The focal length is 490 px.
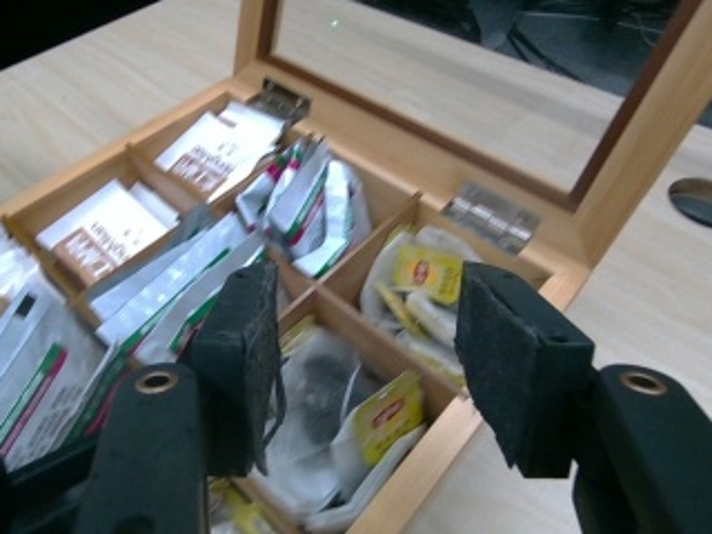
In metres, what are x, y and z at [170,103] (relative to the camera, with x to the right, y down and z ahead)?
(-0.158, -0.139, 0.401)

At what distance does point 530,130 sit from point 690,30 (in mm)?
223

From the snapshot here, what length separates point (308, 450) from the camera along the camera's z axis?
18.1 cm

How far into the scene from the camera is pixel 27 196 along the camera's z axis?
0.225 m

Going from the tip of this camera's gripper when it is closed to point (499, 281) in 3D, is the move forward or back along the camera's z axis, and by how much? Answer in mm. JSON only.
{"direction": "back", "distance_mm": 21}

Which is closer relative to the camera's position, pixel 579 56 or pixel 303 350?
pixel 303 350

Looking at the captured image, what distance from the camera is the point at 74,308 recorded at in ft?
0.608

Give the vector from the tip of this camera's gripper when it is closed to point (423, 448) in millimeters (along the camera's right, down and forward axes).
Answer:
(20, 51, 43)

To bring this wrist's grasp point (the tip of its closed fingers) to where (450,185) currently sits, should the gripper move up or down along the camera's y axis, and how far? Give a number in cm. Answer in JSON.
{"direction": "up", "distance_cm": 4.4}

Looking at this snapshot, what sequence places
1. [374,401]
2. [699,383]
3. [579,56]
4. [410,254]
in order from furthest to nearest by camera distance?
[579,56] > [699,383] > [410,254] > [374,401]

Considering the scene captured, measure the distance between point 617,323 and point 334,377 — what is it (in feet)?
0.582

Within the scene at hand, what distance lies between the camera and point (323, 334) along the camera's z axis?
0.197 m

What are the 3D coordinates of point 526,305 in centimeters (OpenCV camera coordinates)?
(2.8, 0.6, 8.2)

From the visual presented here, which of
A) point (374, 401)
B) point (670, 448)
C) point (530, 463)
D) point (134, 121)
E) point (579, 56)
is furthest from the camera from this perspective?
point (579, 56)

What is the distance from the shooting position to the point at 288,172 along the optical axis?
235 millimetres

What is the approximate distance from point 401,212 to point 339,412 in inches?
3.68

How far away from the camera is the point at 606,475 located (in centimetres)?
6.7

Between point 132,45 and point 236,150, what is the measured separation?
302 millimetres

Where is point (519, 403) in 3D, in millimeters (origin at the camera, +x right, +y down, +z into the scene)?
(25, 21, 76)

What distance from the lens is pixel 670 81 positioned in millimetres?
169

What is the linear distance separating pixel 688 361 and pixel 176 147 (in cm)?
29.8

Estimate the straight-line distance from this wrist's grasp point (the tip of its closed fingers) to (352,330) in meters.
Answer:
0.079

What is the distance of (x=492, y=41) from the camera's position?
1667mm

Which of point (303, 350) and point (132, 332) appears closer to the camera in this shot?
point (132, 332)

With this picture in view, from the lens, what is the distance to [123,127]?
1.250 ft

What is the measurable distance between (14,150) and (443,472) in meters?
0.396

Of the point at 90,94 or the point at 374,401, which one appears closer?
the point at 374,401
